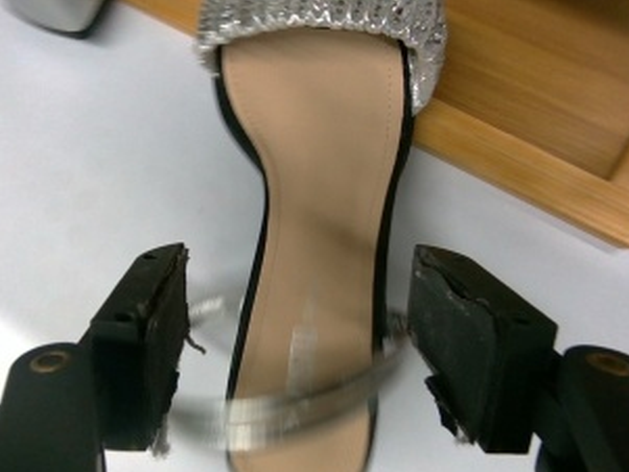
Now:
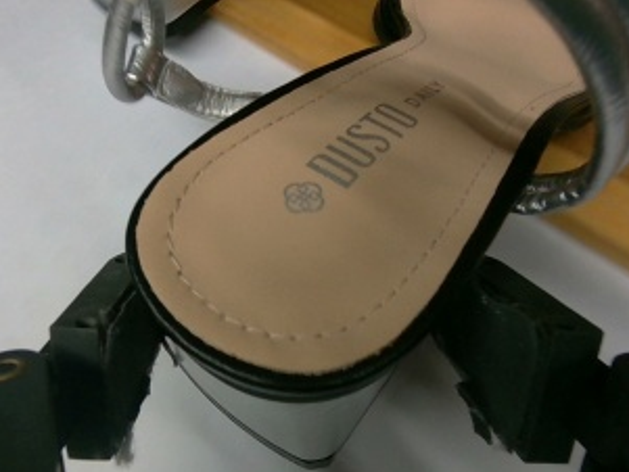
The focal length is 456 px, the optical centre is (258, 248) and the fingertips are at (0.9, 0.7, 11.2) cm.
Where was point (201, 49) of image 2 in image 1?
[115, 34]
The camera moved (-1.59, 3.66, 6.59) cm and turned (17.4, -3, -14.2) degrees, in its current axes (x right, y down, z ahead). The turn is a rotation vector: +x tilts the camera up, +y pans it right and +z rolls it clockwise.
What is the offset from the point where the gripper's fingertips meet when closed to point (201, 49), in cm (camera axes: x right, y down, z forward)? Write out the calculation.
Match in image 1: (115, 34)
Lens distortion: small
With the camera's turn undone = (115, 34) rotated by (-17.4, 3, 14.2) degrees = (187, 164)
Disparity in y = 164 - 49 = 115 px
Pixels from centre = 164 - 248 = -84 px
Depth = (focal length * move down - pixels from centre * move ahead) / disparity = (456 * 3.66 - (-84) * 6.59) / 115 = (1668.96 - (-553.56)) / 115 = 2222.52 / 115 = 19.3 cm
Right of the camera = (x - centre x) * depth / focal length = (201 - 258) * 19.3 / 456 = -2.4 cm
Down from the camera = (y - centre y) * depth / focal length = (49 - 248) * 19.3 / 456 = -8.4 cm
Offset = (right, down, depth) - fingertips = (-2.4, -8.4, 19.3) - (0.9, 0.7, 11.2) = (-3.3, -9.1, 8.1) cm
Between the fingers? no
